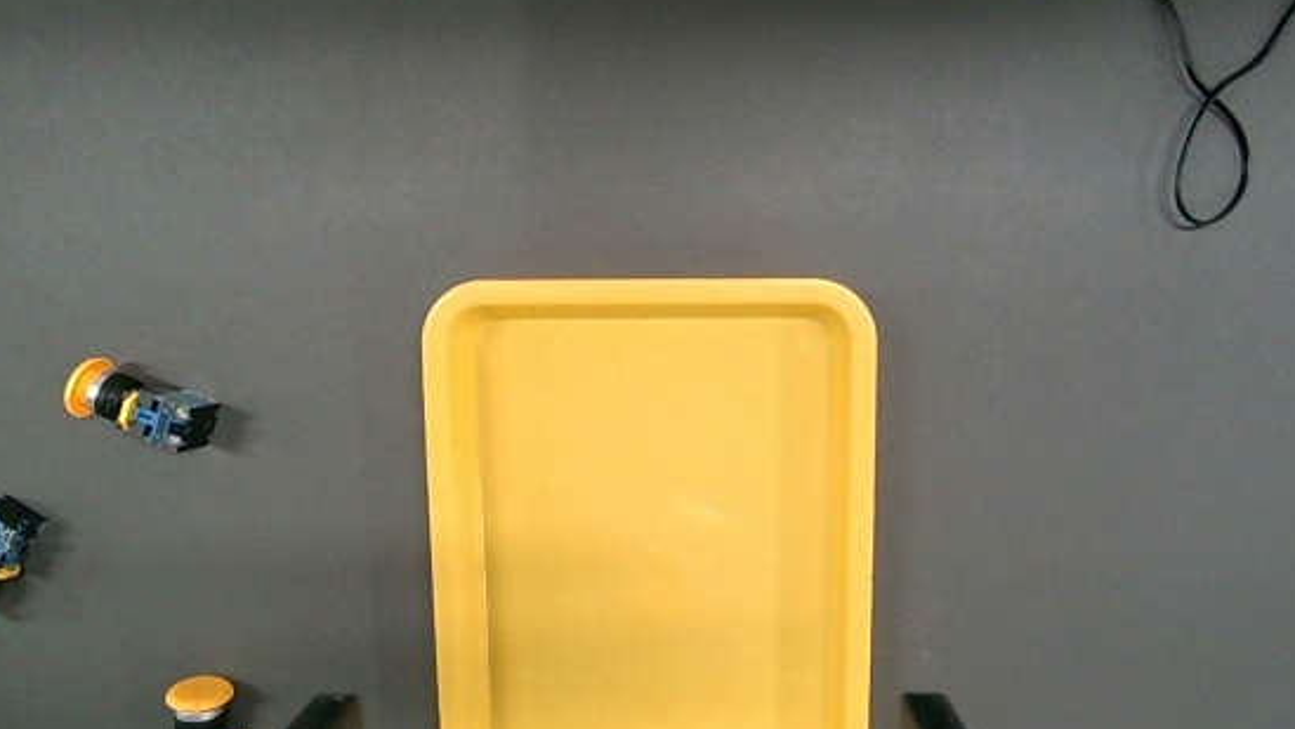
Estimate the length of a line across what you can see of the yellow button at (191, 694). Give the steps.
Real size ≈ 4.0 cm
Edges: (166, 694), (232, 694)
Size in pixels = 232 − 166 = 66 px
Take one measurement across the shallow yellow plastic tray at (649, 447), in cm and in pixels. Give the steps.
Real size ≈ 26.4 cm
Edges: (432, 548), (871, 548)
Size in pixels = 871 − 432 = 439 px
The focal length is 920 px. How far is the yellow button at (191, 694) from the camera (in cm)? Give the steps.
Depth = focal length × real size ÷ size in pixels = 920 × 4.0 ÷ 66 = 55.8 cm
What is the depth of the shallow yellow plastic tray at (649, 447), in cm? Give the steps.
Depth = focal length × real size ÷ size in pixels = 920 × 26.4 ÷ 439 = 55.3 cm
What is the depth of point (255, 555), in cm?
59.4
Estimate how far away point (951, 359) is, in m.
0.550
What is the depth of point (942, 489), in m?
0.561
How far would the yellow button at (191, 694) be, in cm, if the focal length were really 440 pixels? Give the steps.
Depth = focal length × real size ÷ size in pixels = 440 × 4.0 ÷ 66 = 26.7 cm
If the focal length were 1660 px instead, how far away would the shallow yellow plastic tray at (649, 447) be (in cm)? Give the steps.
Depth = focal length × real size ÷ size in pixels = 1660 × 26.4 ÷ 439 = 99.8 cm
